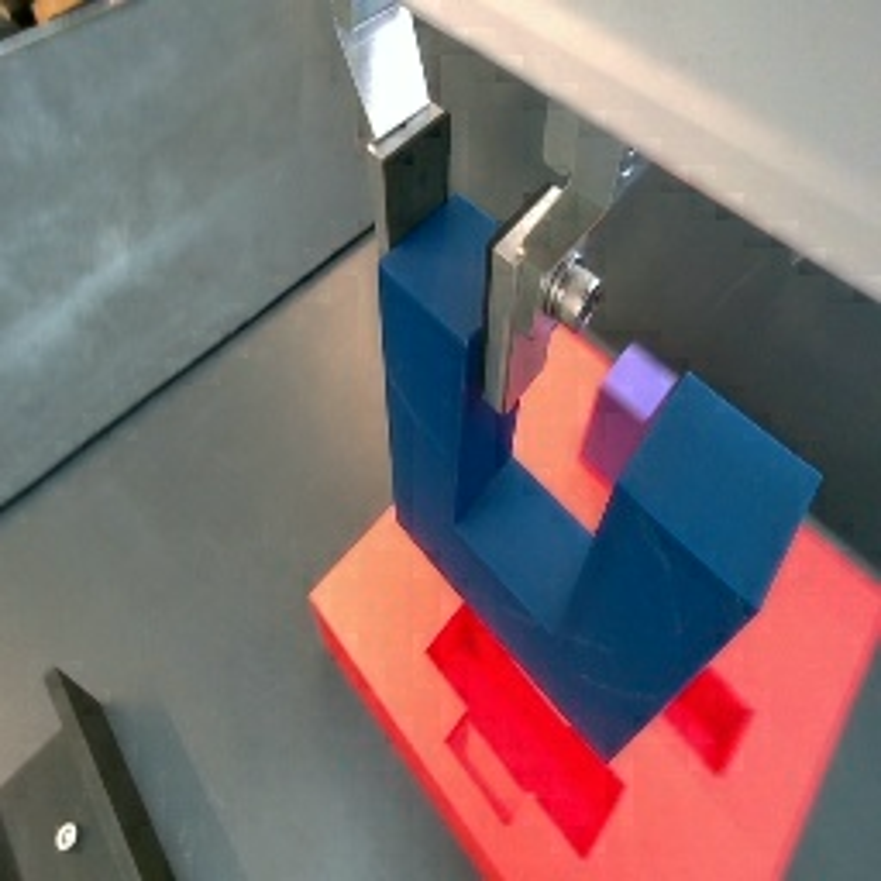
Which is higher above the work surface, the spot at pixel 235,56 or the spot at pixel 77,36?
It's the spot at pixel 77,36.
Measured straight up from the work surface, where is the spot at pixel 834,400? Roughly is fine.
It's 6 cm up.
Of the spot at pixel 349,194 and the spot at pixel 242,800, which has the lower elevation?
It's the spot at pixel 242,800.
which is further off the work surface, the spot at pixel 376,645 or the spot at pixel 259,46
The spot at pixel 259,46 is higher.
